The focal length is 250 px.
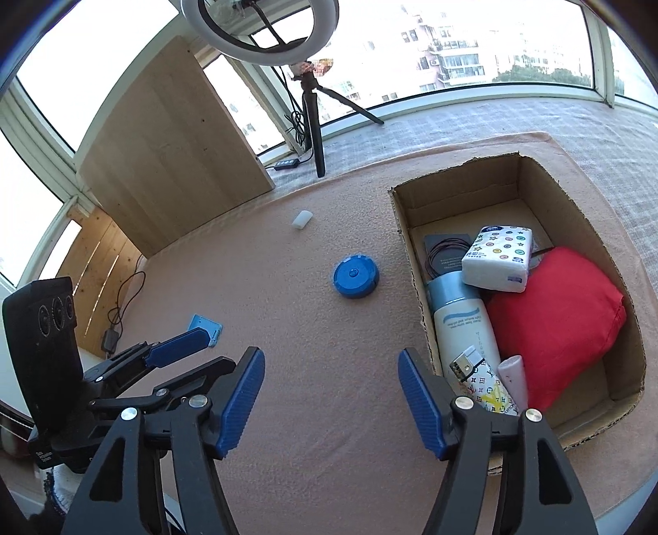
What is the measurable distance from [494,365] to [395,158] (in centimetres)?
33.7

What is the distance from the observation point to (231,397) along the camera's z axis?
0.075 meters

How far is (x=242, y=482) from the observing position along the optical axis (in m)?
0.210

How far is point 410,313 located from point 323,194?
0.252 metres

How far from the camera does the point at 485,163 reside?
0.207m

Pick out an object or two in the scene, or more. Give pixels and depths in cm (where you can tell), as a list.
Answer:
- spotted tissue pack (497,257): 15.6 cm
- coiled cable (446,257)
- white bottle (465,329): 17.0 cm
- cardboard box (576,213)
- tripod (315,123): 37.9 cm
- red cushion (555,313)

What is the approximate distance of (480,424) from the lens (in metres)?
0.060

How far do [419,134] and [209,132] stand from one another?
400 mm

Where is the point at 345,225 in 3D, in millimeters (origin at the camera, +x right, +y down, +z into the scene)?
(21, -82, 336)

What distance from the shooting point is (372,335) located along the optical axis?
0.242 meters

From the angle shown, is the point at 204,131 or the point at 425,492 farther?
the point at 204,131

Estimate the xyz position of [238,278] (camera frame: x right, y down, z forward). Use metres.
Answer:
(-0.145, -0.011, 0.383)

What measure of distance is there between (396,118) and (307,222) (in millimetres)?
325

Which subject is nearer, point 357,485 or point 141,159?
point 357,485

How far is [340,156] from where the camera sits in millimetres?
445

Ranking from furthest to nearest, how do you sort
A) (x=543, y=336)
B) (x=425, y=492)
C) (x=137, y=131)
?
(x=137, y=131)
(x=425, y=492)
(x=543, y=336)

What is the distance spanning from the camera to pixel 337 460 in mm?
192

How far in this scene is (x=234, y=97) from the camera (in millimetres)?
425
